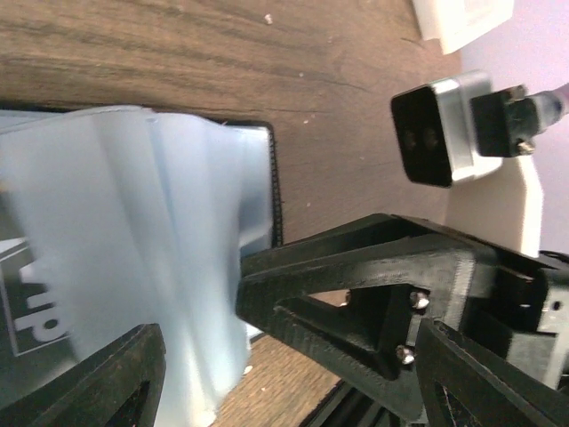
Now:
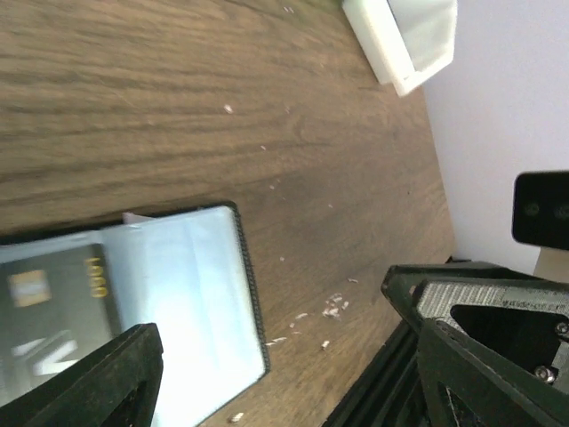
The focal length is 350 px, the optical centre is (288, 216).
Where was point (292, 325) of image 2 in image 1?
hidden
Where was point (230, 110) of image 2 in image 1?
[270, 21]
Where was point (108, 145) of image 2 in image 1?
[126, 20]
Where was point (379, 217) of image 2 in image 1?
[406, 182]
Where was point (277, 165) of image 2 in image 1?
[313, 98]
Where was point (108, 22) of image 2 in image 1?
out of view
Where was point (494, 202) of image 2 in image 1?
hidden
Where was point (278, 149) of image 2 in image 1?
[316, 81]
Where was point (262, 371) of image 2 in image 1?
hidden
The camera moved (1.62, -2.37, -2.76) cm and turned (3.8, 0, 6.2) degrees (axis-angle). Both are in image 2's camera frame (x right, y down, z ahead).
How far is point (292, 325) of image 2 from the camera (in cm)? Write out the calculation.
In image 1: hidden, so can't triangulate
Estimated depth ≈ 23.5 cm
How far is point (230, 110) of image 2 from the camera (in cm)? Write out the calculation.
In image 1: (270, 21)
Lens distortion: small
With the camera's turn undone = (270, 21) rotated by (-3.8, 0, -6.2) degrees = (252, 53)
Shift in y = 53 − 110 = -57 px
Pixels from centre = 53 − 216 = -163 px
Depth = (focal length × move down − pixels from centre × move ahead) ÷ shift = (350 × (-2.37) − (-163) × (-2.76)) ÷ (-57) = (-829.5 − 449.88) ÷ (-57) = -1279.38 ÷ (-57) = 22.4 cm
